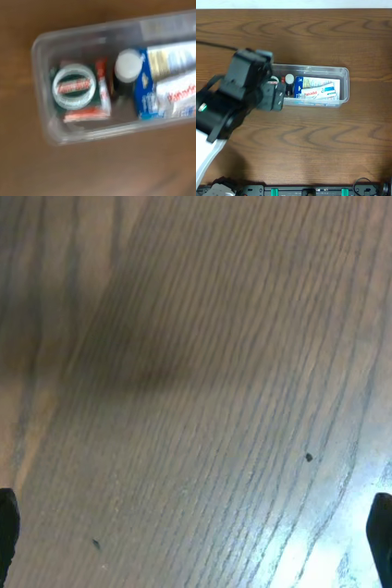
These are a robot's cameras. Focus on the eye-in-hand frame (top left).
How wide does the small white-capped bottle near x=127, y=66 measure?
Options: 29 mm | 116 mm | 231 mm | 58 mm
29 mm
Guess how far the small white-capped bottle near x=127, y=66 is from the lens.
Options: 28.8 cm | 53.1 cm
28.8 cm
